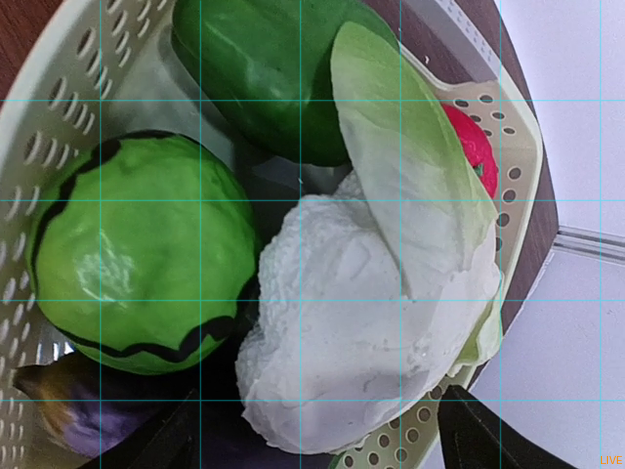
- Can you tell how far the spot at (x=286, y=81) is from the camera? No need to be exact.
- 10cm
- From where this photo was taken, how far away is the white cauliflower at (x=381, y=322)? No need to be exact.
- 9cm
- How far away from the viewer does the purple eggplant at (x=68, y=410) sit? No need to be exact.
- 8cm
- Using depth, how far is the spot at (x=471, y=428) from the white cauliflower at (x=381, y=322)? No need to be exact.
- 4cm
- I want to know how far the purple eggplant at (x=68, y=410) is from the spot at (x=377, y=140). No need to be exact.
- 14cm
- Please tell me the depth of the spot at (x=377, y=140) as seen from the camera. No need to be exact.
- 9cm
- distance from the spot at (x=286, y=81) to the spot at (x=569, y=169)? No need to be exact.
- 45cm
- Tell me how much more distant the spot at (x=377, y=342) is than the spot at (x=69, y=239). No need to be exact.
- 2cm
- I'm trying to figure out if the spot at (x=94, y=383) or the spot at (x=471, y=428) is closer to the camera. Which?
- The spot at (x=471, y=428)
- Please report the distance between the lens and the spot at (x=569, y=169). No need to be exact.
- 36cm
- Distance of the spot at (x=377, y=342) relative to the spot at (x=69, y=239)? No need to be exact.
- 8cm
